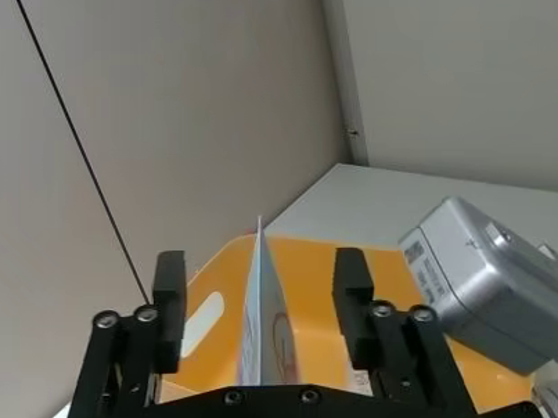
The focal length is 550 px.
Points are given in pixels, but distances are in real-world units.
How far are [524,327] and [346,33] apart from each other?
70.5cm

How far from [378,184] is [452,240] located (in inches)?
27.88

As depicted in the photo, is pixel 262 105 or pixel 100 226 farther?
pixel 262 105

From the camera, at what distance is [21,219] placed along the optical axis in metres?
0.494

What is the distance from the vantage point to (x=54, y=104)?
0.493 meters

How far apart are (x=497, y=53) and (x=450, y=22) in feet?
0.227

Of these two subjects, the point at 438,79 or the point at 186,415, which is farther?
the point at 438,79

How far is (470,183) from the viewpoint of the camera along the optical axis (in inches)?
31.82

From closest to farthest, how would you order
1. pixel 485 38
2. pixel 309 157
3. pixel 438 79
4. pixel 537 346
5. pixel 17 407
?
pixel 537 346 → pixel 17 407 → pixel 485 38 → pixel 438 79 → pixel 309 157

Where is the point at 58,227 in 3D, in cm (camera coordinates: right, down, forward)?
(-22.0, 1.9, 53.1)

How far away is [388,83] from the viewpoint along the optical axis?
2.633ft

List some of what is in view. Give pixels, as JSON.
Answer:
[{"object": "tube", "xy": [259, 323]}]

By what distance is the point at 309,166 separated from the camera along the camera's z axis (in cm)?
88.1

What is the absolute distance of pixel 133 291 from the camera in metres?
0.635

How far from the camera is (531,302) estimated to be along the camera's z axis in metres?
0.144

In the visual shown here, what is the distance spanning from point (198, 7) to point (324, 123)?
337 mm

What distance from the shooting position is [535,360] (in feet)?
0.523

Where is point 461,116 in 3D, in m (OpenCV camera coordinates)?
(0.251, -0.127, 0.769)
